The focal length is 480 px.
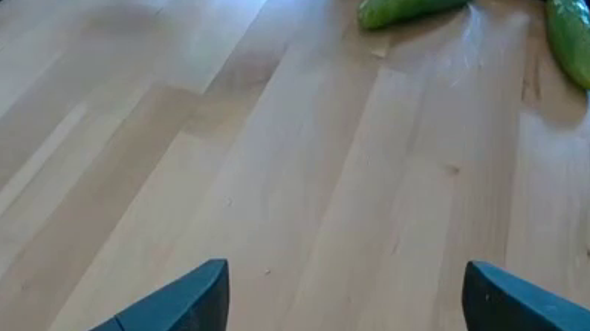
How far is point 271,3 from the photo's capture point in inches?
21.43

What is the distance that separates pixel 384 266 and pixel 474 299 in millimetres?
255

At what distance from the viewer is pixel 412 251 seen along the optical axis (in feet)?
1.19

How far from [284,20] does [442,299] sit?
0.33 metres

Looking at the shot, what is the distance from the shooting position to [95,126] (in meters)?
0.41

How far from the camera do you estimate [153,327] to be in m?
0.07

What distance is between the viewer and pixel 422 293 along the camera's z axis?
1.118 ft

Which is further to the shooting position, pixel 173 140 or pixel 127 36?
pixel 127 36

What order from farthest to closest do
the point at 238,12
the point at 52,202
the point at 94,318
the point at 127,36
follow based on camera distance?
the point at 238,12
the point at 127,36
the point at 52,202
the point at 94,318

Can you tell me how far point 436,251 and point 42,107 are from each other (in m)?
0.35

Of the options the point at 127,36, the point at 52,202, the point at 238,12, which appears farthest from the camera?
the point at 238,12

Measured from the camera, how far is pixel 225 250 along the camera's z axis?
1.144 feet

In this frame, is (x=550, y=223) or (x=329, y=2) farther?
(x=329, y=2)

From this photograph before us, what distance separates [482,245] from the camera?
1.214 feet

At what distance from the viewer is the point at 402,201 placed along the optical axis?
39.0cm

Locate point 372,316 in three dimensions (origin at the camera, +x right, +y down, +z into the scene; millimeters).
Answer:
(54, 105, 326)

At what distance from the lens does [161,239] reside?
1.147 ft

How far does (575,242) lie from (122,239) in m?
0.35

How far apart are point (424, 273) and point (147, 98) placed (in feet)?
0.92

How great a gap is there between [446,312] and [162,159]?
0.25 metres

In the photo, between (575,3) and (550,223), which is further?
(575,3)

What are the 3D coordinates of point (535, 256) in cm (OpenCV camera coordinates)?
(18.8, 7.1, 36.9)

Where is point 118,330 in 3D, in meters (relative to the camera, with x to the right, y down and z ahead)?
(-0.028, 0.026, 0.074)
